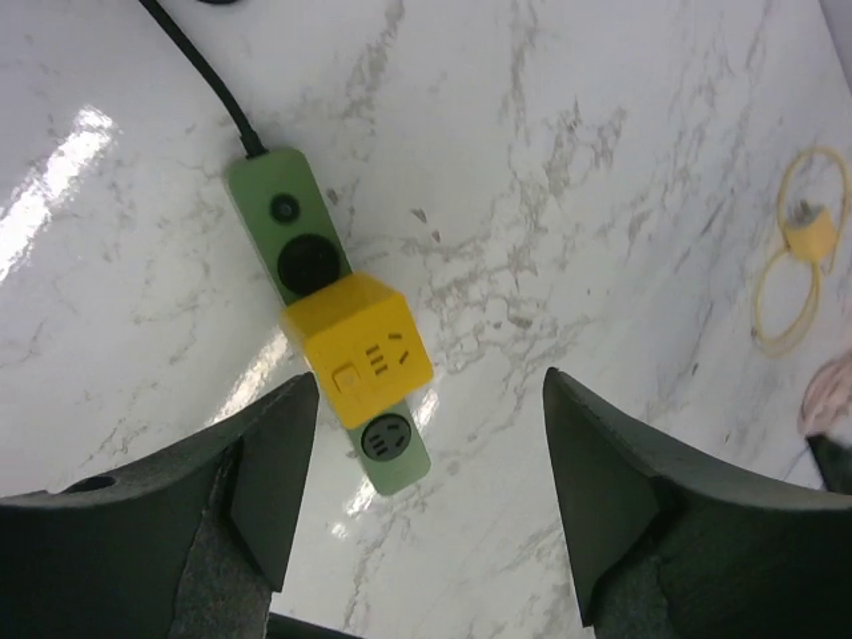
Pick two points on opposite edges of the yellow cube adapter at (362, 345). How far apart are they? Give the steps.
Actual size ≈ 7.7 cm
Endpoints: (327, 287), (396, 401)
Size in pixels = sqrt((396 - 327)^2 + (401 - 287)^2) = 133 px
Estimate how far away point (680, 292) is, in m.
0.50
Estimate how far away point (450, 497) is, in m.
0.45
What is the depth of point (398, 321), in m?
0.28
